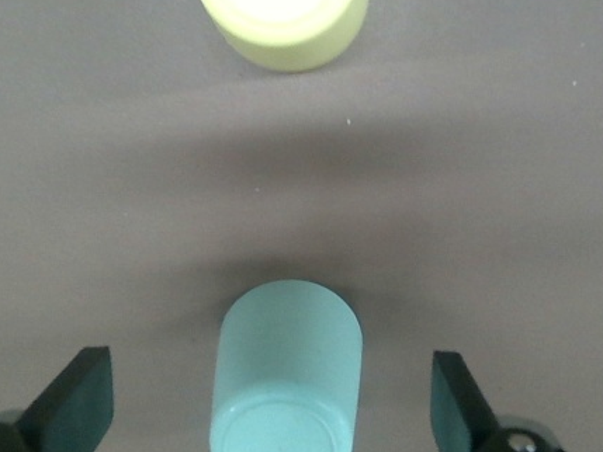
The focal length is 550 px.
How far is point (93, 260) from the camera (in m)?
0.281
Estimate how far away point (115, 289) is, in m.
0.283
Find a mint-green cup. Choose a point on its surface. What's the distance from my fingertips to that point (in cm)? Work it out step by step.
Where the fingertips would meet: pixel (277, 364), depth ≈ 16.4 cm
Mint-green cup: pixel (288, 364), depth ≈ 21.6 cm
Forward = object depth - fingertip depth = 21.6 - 16.4 = 5.2 cm
Right of the fingertips ≈ 0.1 cm
Down from the fingertips ≈ 1.9 cm
Distance = √(forward² + right² + down²) = √(5.2² + 0.1² + 1.9²) = 5.5 cm
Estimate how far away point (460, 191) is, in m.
0.271
